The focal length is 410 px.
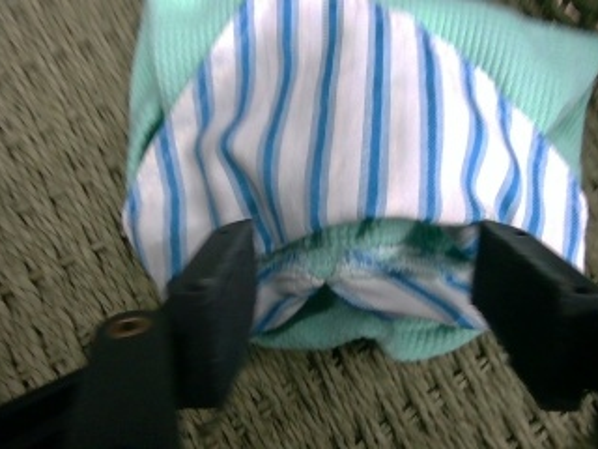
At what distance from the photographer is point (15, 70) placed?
0.528ft

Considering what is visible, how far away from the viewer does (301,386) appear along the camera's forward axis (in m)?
0.141

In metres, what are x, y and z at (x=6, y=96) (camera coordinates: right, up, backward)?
(-0.108, 0.048, -0.159)

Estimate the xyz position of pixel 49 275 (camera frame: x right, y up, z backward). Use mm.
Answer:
(-86, -18, -147)

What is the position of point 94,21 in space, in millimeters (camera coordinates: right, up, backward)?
(-80, 80, -165)

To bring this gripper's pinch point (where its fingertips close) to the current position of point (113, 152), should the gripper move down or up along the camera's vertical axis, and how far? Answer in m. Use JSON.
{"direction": "up", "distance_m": 0.034}

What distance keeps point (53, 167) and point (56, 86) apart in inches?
1.25

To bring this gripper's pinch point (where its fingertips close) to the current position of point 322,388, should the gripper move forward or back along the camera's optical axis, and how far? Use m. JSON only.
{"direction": "forward", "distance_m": 0.028}

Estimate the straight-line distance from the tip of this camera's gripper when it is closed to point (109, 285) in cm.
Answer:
9.3

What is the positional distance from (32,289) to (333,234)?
115 millimetres

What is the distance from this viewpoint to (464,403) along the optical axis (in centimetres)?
13.9

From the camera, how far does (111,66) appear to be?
162mm

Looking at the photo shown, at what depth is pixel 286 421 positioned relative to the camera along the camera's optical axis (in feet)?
0.454

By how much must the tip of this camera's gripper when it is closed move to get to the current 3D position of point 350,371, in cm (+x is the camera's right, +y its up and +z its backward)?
(0.0, -4.4, -2.9)

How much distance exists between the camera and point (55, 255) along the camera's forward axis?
0.149 metres

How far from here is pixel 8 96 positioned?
0.521ft

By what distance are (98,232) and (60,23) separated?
8.5 cm

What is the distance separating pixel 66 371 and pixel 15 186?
0.068m

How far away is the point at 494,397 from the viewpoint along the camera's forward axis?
0.457 feet

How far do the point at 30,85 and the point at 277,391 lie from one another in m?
0.145

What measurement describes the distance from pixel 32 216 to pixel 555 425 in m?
0.201

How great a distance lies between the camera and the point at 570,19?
0.153 meters
